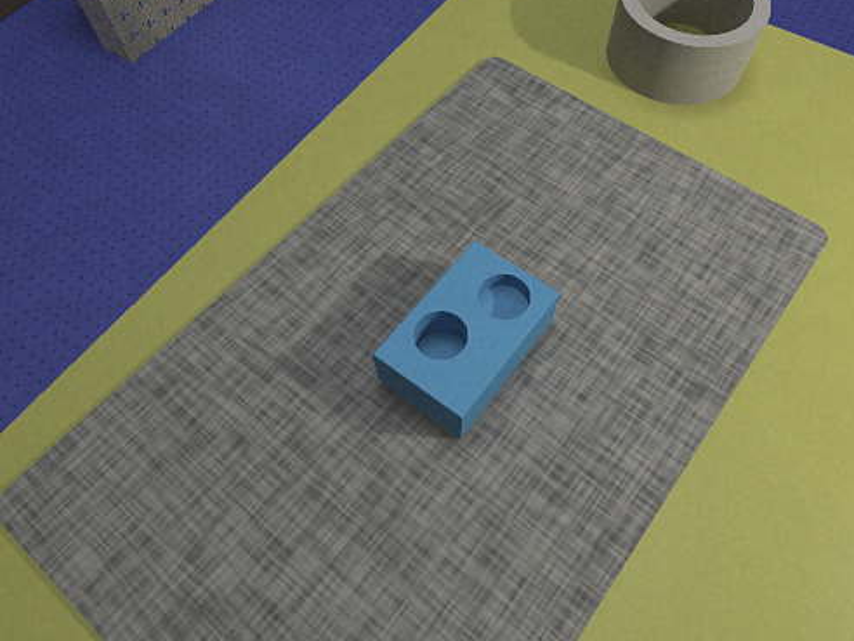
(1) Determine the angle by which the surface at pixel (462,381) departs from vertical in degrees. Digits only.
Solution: 90
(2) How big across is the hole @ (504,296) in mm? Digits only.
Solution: 28
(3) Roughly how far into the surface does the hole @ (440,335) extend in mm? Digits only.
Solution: 23
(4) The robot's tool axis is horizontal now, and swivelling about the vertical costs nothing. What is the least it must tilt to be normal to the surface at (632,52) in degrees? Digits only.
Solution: 0
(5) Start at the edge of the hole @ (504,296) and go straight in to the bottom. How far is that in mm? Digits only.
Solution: 11
